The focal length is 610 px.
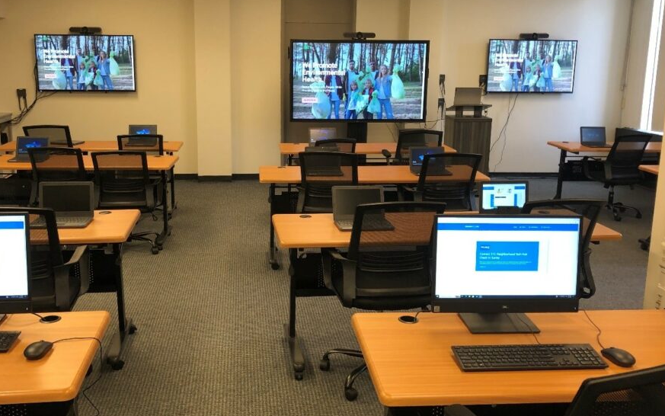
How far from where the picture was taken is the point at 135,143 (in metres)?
6.44

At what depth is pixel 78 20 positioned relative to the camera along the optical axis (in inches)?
319

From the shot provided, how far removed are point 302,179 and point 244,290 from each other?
0.99 metres

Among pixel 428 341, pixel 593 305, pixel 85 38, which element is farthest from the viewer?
pixel 85 38

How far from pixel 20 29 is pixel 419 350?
313 inches

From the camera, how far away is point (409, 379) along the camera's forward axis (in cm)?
193

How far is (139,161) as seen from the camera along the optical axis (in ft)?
17.3

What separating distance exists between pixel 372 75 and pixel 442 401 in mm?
6776

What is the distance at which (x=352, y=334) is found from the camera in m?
3.94

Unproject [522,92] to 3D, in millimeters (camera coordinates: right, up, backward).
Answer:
(2773, 1690, -9013)

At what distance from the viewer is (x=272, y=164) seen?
350 inches

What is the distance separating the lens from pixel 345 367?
350cm

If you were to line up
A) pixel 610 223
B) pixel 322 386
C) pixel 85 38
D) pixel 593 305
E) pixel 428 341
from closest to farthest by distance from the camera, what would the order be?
pixel 428 341
pixel 322 386
pixel 593 305
pixel 610 223
pixel 85 38

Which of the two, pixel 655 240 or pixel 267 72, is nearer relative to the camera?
pixel 655 240

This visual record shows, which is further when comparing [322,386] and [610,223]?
[610,223]

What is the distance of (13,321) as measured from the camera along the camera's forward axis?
2.31 metres

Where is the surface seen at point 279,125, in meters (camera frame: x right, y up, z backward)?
(-0.76, 1.19, -8.75)

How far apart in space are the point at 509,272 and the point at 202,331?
2.28m

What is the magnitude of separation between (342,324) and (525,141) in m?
6.15

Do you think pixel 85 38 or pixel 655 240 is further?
pixel 85 38

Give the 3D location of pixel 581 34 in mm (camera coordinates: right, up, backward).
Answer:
(3623, 2524, -8990)

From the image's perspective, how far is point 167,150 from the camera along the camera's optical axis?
6862 millimetres

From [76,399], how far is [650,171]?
5603 millimetres
